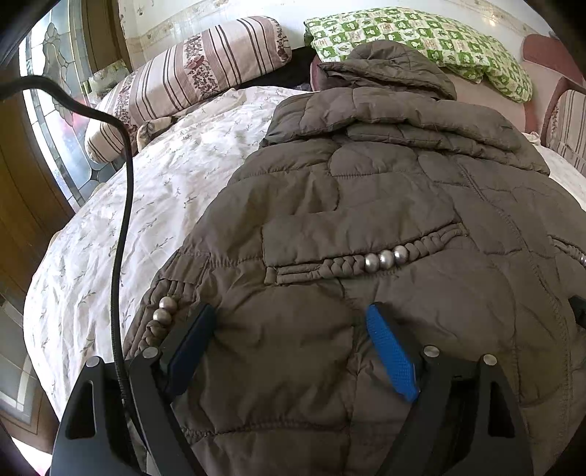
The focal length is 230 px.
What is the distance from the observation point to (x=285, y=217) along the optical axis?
151mm

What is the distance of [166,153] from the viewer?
16.05 inches

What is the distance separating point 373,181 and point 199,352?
0.555 feet

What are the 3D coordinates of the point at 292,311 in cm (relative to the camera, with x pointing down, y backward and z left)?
(3.2, -10.8, 0.0)

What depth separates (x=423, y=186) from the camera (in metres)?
0.161

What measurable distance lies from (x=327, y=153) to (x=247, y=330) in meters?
0.187

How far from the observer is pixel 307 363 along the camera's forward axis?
8.9 cm

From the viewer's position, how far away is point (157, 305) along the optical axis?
111 mm

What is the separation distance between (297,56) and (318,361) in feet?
2.560

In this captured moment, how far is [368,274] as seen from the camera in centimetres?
12.0

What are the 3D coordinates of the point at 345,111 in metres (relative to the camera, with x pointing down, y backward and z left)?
(-0.163, -0.235, -0.066)

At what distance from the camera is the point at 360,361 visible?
0.090m

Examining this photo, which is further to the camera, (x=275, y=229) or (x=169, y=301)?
(x=275, y=229)

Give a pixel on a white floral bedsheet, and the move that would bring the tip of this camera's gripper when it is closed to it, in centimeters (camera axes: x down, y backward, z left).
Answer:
(110,227), offset (-5.8, -10.0, 24.3)

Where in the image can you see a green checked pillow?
(421, 40)

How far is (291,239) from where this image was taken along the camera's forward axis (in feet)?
0.447

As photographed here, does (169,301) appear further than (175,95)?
No

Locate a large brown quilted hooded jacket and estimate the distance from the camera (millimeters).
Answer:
[385, 205], 144 millimeters

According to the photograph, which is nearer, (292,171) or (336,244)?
(336,244)

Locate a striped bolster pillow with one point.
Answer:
[190,73]

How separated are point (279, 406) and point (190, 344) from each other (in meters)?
0.045

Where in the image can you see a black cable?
[128, 205]
